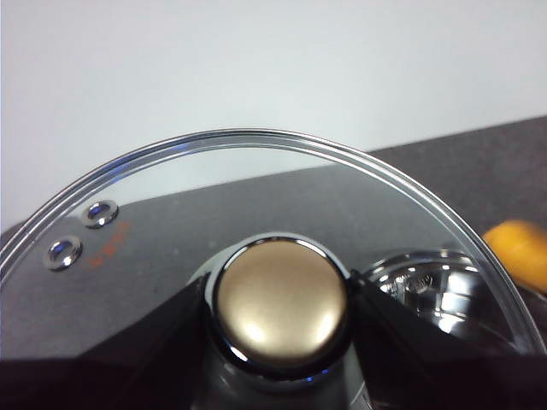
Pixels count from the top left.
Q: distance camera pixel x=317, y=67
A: approximately 74.2 cm
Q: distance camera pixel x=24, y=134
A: approximately 73.3 cm
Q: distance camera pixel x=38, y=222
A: approximately 19.2 cm
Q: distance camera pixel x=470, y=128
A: approximately 87.6 cm
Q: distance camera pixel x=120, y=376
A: approximately 6.9 cm
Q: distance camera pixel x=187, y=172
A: approximately 79.6 cm
